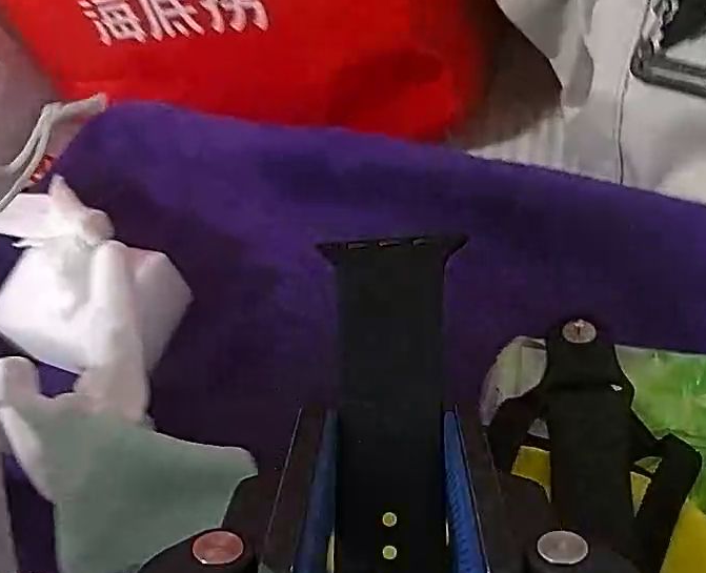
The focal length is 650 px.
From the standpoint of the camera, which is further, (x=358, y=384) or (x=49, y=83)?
(x=49, y=83)

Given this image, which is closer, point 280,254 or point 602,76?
point 602,76

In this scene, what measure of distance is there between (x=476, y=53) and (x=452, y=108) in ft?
0.086

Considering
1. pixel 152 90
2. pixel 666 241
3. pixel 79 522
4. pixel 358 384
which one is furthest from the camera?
pixel 152 90

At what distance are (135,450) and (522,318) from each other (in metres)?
0.135

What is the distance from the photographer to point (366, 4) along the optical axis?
0.221m

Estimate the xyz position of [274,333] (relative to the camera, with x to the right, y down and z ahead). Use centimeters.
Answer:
(-3.0, 1.8, 24.7)

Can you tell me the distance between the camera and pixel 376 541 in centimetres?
11.2

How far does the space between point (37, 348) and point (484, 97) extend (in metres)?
0.228

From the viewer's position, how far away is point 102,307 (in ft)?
0.724

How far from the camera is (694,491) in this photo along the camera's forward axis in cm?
15.6

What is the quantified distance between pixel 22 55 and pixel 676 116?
0.340 meters

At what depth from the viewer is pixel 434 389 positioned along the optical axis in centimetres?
12.4

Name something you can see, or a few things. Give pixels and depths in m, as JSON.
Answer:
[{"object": "purple cloth", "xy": [481, 217], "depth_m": 0.236}, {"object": "black watch strap", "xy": [389, 385], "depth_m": 0.125}]

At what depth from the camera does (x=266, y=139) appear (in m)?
0.269

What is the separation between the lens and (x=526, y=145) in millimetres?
283

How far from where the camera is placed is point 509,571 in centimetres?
7.6

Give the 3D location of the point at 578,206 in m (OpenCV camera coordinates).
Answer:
(0.078, -0.027, 0.214)
